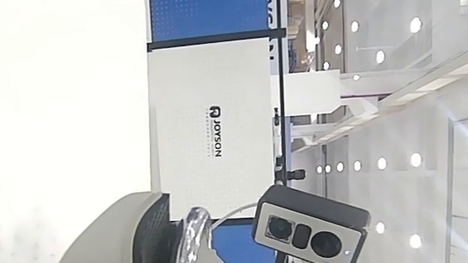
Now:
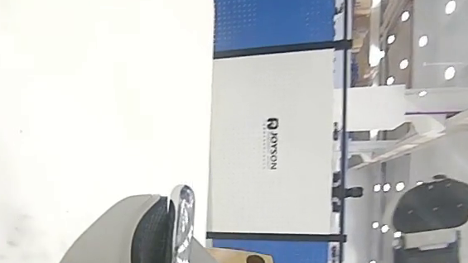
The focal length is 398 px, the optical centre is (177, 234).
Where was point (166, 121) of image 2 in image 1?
[105, 118]
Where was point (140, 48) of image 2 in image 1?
[75, 52]
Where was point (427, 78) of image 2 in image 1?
[360, 63]
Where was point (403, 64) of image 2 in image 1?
[337, 49]
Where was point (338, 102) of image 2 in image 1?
[276, 89]
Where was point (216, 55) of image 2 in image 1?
[153, 46]
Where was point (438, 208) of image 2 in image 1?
moved
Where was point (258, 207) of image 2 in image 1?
[206, 194]
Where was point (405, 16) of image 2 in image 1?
[337, 2]
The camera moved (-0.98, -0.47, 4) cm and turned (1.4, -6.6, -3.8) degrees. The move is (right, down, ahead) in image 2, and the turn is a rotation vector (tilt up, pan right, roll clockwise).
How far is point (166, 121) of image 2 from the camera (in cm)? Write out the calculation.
In image 1: (105, 118)
Lens distortion: small
Corrected for the turn = (105, 118) rotated by (-1.4, 6.6, 3.8) degrees = (159, 127)
Shift in x = 159 − 166 = -7 px, too small to triangulate
Estimated depth ≈ 44.3 cm
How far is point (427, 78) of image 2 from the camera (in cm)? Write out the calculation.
In image 1: (360, 63)
Lens distortion: too large to triangulate
Estimated depth ≈ 615.1 cm
